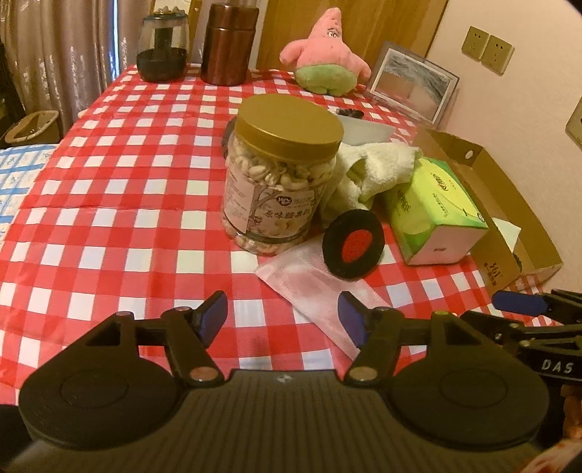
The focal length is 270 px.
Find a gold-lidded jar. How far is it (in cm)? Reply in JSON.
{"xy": [283, 143], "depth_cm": 19.2}
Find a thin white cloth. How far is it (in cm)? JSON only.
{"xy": [298, 273], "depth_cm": 26.2}
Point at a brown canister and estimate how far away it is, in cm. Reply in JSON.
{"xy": [231, 27], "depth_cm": 44.6}
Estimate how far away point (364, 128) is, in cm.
31.1
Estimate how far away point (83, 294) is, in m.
0.204
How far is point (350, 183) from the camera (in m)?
0.283
